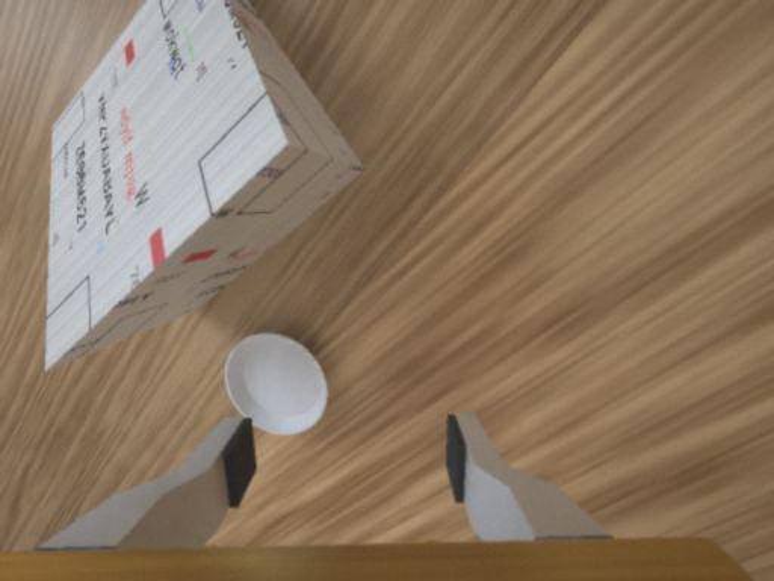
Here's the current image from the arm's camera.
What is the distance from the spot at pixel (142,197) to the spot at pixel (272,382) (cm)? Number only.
10.6
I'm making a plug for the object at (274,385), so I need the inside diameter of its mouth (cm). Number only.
5.3
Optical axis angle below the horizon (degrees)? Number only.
72
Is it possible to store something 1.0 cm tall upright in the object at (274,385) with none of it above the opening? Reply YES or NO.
NO.
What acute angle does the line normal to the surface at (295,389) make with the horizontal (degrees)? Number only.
90
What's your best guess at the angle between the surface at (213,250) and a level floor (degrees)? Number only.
90
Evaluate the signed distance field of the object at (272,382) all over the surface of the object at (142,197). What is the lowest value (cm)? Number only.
2.7
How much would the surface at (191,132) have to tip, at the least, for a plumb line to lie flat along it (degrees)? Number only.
59
